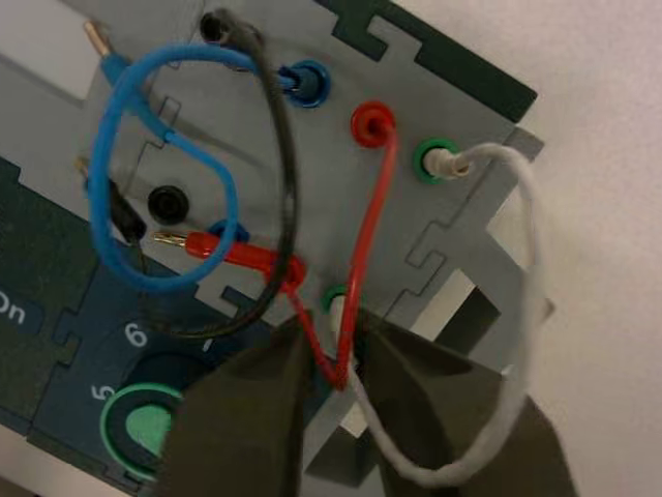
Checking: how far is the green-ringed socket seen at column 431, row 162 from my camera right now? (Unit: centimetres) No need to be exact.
Approximately 13cm.

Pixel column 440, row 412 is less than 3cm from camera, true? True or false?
False.

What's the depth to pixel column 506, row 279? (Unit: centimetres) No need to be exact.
Approximately 15cm.

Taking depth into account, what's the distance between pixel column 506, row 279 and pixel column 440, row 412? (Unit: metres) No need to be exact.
Approximately 0.09m.

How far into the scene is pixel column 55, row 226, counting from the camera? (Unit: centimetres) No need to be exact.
Approximately 15cm.

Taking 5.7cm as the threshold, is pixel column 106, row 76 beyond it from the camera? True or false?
True.

